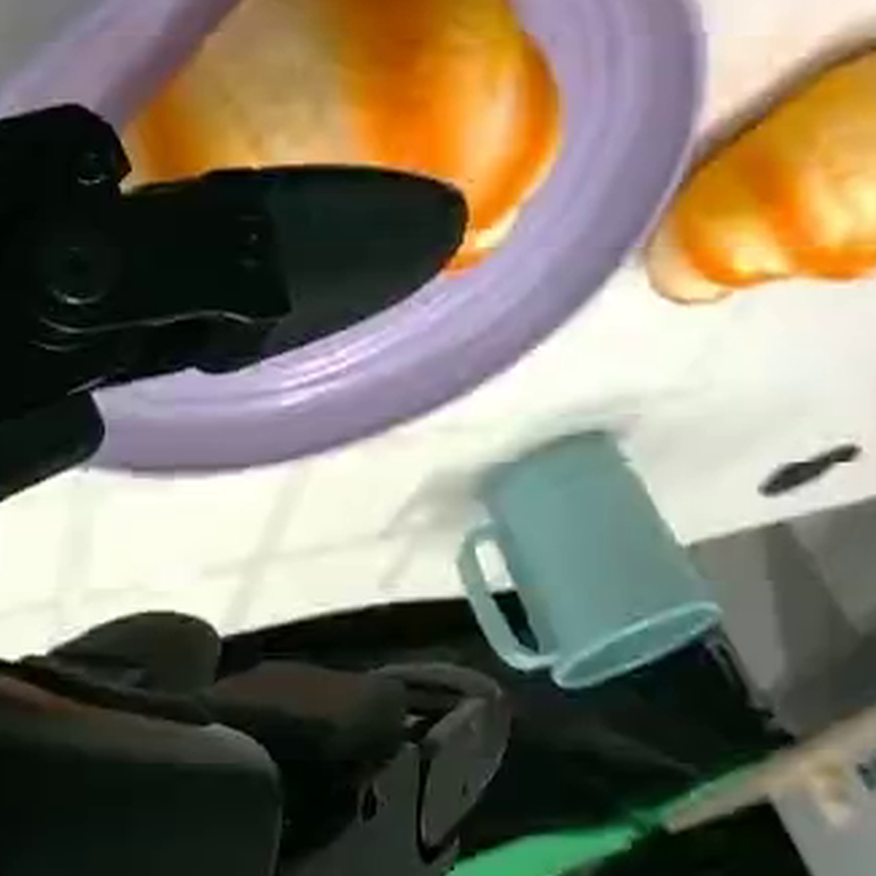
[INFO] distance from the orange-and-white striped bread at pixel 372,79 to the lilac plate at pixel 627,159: 113 mm.
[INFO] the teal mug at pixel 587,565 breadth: 91 mm.
